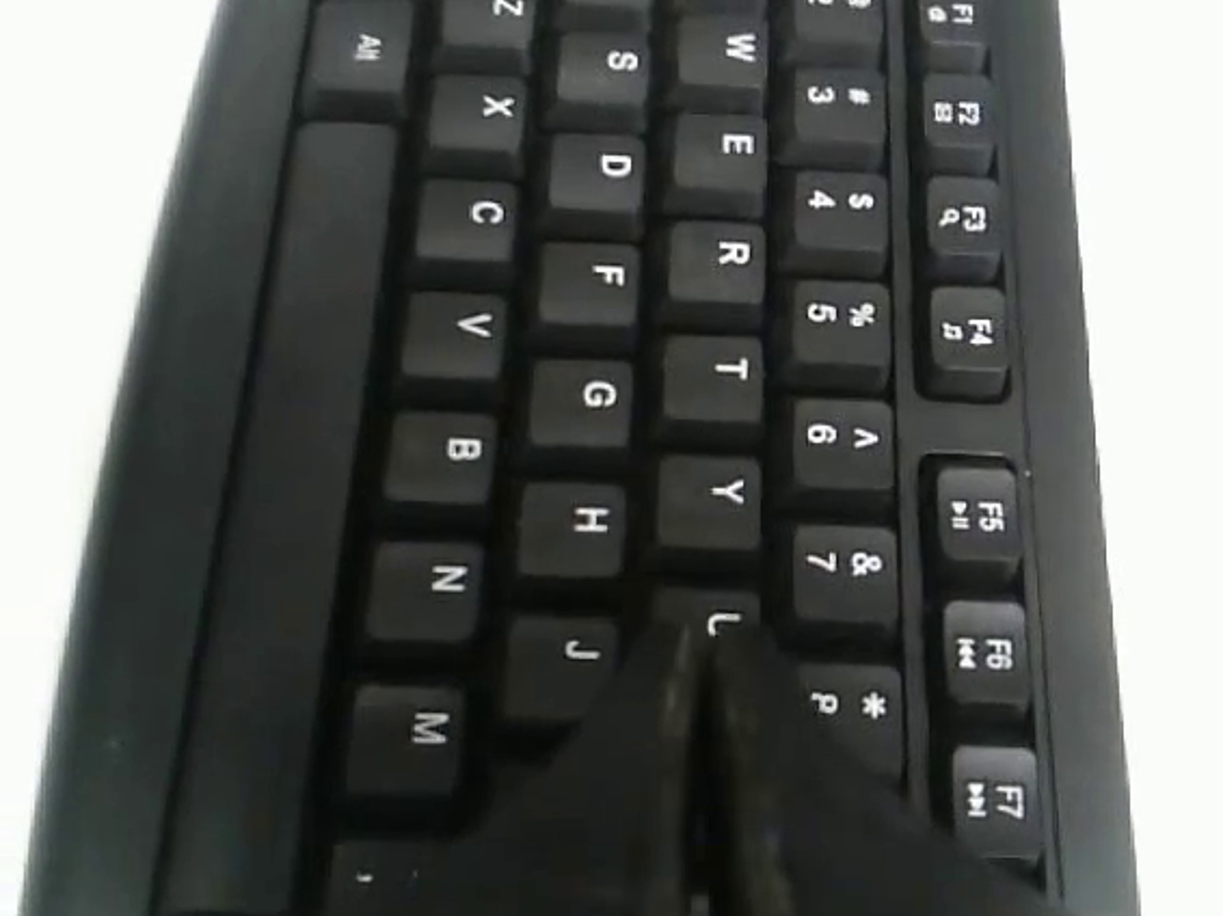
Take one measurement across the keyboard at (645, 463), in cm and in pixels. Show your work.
Physical span ~ 14.2 cm
Opposite edges: (100, 509), (1091, 427)
Apparent span = sqrt((1091 - 100)**2 + (509 - 427)**2) = 994 px
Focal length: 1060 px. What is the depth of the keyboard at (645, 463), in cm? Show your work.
Distance from the camera = focal length * physical span / apparent span = 1060 * 14.2 / 994 = 15.1 cm
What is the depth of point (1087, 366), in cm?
16.0
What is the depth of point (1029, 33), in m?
0.18
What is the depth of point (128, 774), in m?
0.14
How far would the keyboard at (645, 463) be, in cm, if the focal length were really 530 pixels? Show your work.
Distance from the camera = focal length * physical span / apparent span = 530 * 14.2 / 994 = 7.6 cm
